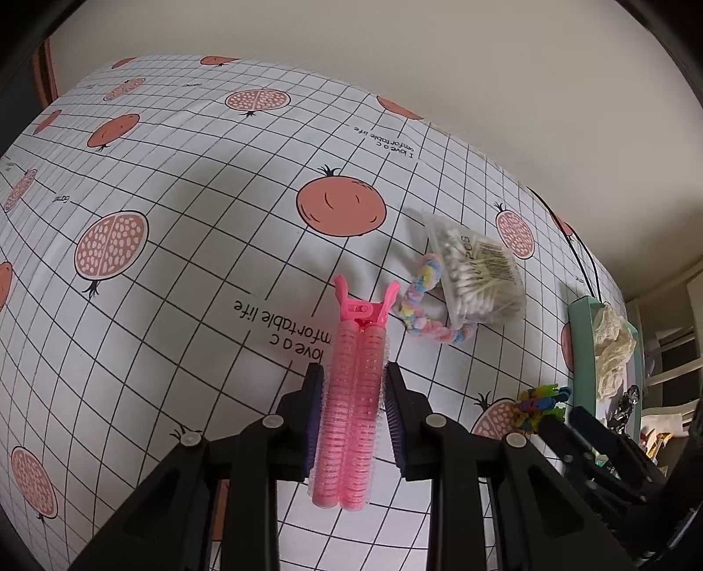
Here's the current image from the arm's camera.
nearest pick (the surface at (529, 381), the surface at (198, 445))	the surface at (198, 445)
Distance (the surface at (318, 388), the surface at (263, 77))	36.3 cm
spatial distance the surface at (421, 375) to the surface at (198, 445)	13.5 cm
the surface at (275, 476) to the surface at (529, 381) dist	21.4 cm
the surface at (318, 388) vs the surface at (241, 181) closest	the surface at (318, 388)
